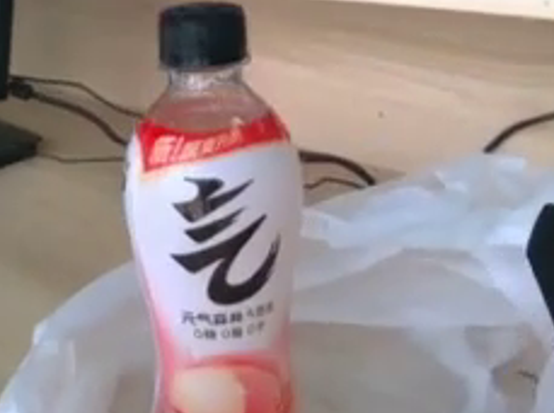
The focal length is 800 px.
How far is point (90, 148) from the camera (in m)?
0.715
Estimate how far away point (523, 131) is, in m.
0.536
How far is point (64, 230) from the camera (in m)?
0.588
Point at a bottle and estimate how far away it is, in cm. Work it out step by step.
Position in the image: (214, 172)
Opposite edges: (136, 263), (293, 263)
Span in pixels = 293 - 136 = 157 px
Real span ~ 5.6 cm
Distance from the camera = focal length * real span / span in pixels = 800 * 5.6 / 157 = 28.5 cm
